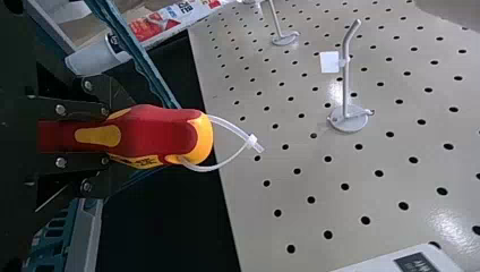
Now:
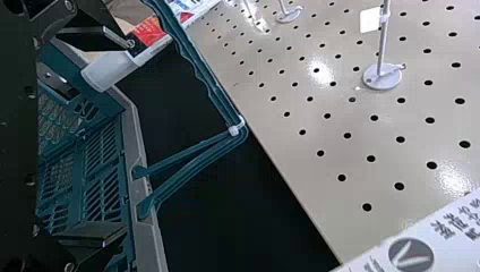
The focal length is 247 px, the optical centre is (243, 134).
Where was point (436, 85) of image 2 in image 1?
[396, 138]
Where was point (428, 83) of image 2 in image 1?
[389, 134]
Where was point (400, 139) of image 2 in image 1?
[344, 187]
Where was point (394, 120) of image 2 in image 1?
[345, 166]
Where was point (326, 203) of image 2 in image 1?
[255, 235]
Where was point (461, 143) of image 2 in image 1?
[400, 204]
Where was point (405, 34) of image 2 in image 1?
[384, 80]
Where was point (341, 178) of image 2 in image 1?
[277, 213]
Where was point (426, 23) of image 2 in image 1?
[407, 73]
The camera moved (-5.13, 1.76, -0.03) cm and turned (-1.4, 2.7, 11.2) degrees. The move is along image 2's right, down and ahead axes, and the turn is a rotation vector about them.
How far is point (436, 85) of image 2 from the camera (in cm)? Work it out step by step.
In image 1: (396, 138)
Lens distortion: small
With the camera's turn undone = (396, 138) rotated by (1.4, -2.7, -11.2) degrees = (378, 104)
Parallax in x = 378 - 436 = -58 px
Pixels from centre = 378 - 243 = 135 px
Depth = (focal length * move right - pixels from centre * move ahead) / parallax = (247 * (-5.13) - 135 * (-0.03)) / (-58) = (-1267.11 - (-4.05)) / (-58) = -1263.06 / (-58) = 21.8 cm
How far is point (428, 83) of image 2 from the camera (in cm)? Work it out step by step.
In image 1: (389, 134)
Lens distortion: small
With the camera's turn undone = (389, 134) rotated by (1.4, -2.7, -11.2) degrees = (371, 102)
Parallax in x = 371 - 428 = -57 px
Pixels from centre = 371 - 243 = 128 px
Depth = (focal length * move right - pixels from centre * move ahead) / parallax = (247 * (-5.13) - 128 * (-0.03)) / (-57) = (-1267.11 - (-3.84)) / (-57) = -1263.27 / (-57) = 22.2 cm
